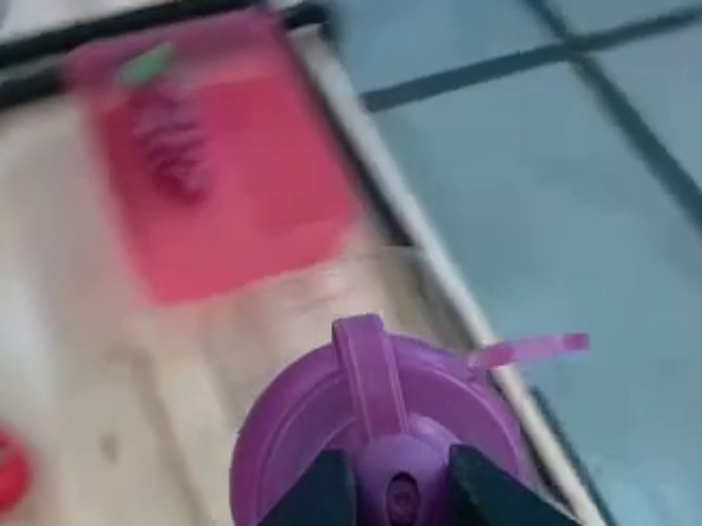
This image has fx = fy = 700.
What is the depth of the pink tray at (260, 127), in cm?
63.3
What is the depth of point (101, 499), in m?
0.510
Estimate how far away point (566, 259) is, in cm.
166.3
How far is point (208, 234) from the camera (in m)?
0.616
